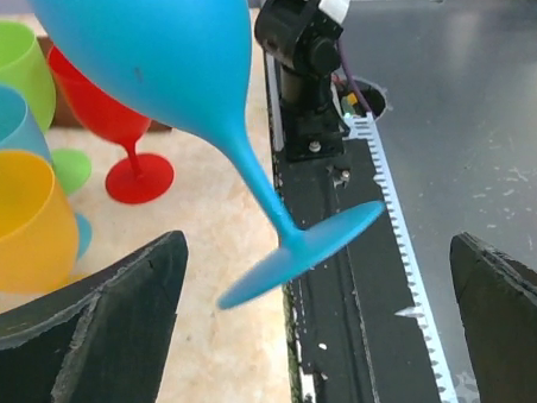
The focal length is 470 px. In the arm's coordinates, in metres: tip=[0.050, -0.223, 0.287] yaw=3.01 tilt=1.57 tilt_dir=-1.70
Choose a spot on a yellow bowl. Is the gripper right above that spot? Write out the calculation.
Yellow bowl: at (2, 219)
Going straight down, the gripper lands at: (319, 247)
Gap right in the picture ≈ -0.240 m
Gap up in the picture ≈ 0.118 m
Picture right, in the arm's axes = (cos(yaw), sin(yaw)) = (cos(3.01), sin(3.01)) = (-0.991, 0.131)
Picture up, in the arm's axes = (-sin(yaw), cos(yaw)) = (-0.131, -0.991)
Move = gap right × picture right + gap up × picture up = -0.240 × (-0.991, 0.131) + 0.118 × (-0.131, -0.991) = (0.222, -0.148) m
New position = tip + move = (0.050, -0.223) + (0.222, -0.148) = (0.272, -0.371) m
Length of the move = √(0.222² + (-0.148)²) = 0.267 m
Lined up (within 0.02 m)? 0.267 ≥ 0.02, so no
